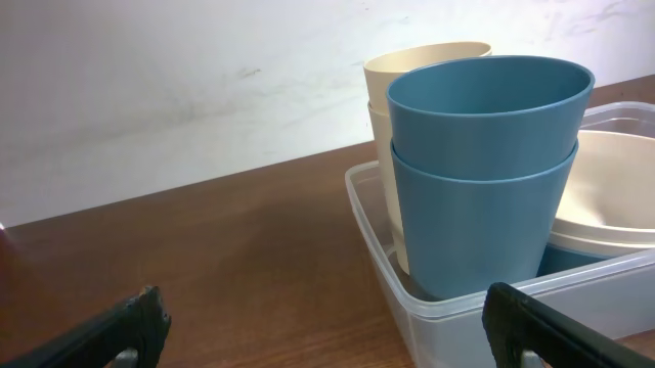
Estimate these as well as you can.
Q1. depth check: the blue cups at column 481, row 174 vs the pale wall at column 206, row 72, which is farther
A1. pale wall

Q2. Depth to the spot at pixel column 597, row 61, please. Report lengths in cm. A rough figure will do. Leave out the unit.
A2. 64

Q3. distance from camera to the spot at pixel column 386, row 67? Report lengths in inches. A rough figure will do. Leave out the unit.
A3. 10

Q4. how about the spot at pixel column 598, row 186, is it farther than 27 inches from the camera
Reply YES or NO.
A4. NO

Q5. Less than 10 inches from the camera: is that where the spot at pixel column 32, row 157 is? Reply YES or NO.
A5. NO

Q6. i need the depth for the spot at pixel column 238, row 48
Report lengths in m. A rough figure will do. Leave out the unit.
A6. 0.53

